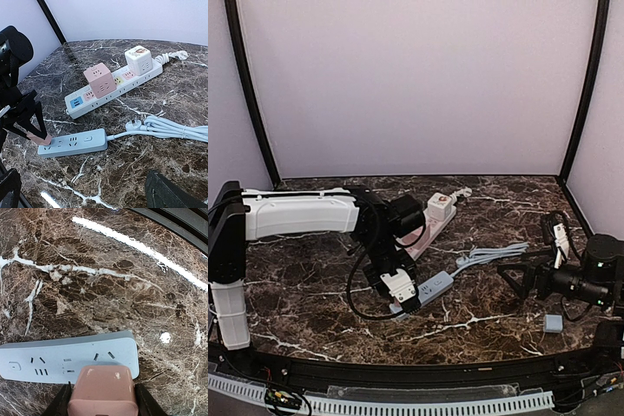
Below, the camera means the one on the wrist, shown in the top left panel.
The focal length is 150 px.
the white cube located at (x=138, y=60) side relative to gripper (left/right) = right
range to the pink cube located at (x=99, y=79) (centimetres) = 35
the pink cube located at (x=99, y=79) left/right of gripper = right
